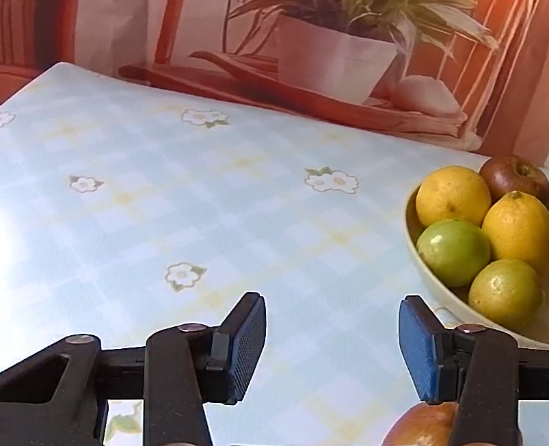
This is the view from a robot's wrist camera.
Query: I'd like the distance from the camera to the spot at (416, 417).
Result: About 19.7 centimeters.
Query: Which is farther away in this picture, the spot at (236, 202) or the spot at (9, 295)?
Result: The spot at (236, 202).
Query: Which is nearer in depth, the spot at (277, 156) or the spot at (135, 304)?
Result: The spot at (135, 304).
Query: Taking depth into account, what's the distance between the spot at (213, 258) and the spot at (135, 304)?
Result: About 5.9 centimeters.
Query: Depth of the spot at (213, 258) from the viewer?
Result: About 30.4 centimeters.
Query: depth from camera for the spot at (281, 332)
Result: About 26.8 centimeters.
